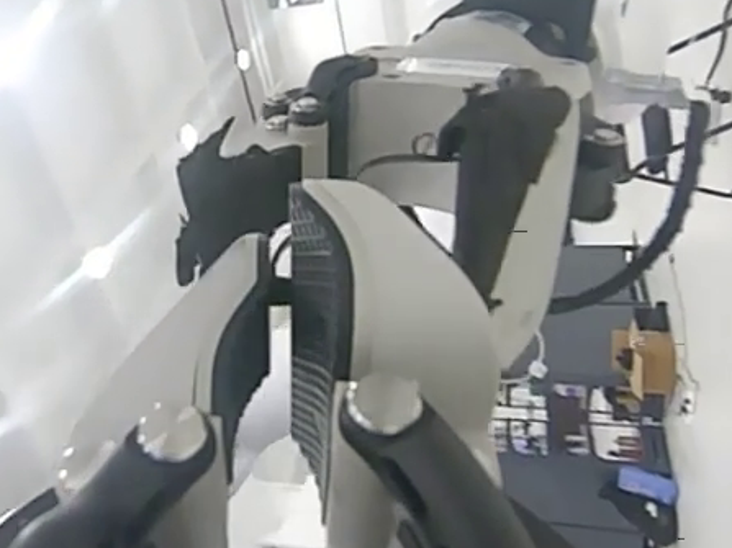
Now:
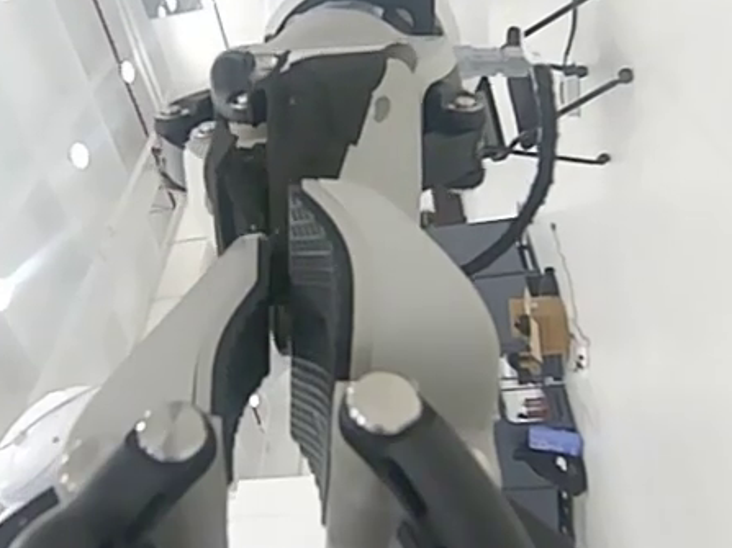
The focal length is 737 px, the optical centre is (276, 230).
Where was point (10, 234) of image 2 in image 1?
[116, 206]
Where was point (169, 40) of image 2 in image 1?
[287, 31]
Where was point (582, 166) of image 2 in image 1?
[713, 198]
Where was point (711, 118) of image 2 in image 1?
out of view
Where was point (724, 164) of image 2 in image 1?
out of view
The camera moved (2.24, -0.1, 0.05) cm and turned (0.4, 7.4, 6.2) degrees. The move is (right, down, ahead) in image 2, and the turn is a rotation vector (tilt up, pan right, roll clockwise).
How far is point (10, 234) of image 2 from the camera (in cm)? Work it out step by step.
Same point in image 1: (116, 206)
Lens distortion: small
Corrected for the turn = (116, 206) rotated by (-0.4, -7.4, -6.2) degrees = (12, 234)
Shift in x = 12 - 10 = 2 px, too small to triangulate
Estimated depth ≈ 583.5 cm
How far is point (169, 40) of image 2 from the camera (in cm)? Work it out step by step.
Same point in image 1: (287, 31)
Lens distortion: small
Corrected for the turn = (287, 31) rotated by (-0.4, -7.4, -6.2) degrees = (170, 40)
Shift in x = 170 - 169 = 1 px, too small to triangulate
Estimated depth ≈ 751.2 cm
